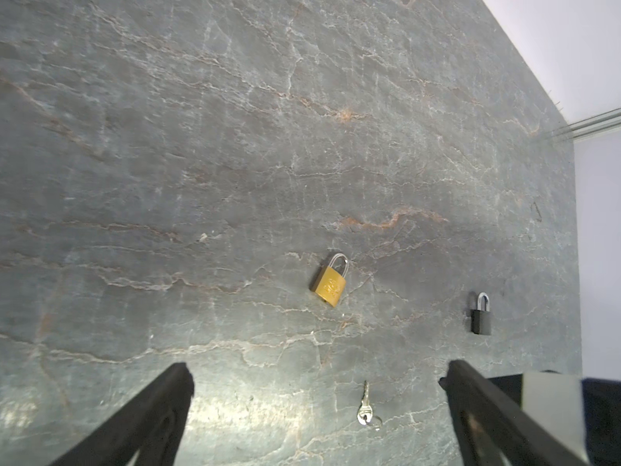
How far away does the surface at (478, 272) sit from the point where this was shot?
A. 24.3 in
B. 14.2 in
B
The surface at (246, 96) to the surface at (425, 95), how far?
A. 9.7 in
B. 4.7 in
A
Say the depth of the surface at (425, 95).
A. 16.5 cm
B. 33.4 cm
B
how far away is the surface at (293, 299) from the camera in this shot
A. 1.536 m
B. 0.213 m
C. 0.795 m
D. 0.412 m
B
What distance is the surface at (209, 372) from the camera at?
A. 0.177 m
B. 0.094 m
A
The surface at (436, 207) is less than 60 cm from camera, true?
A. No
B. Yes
B
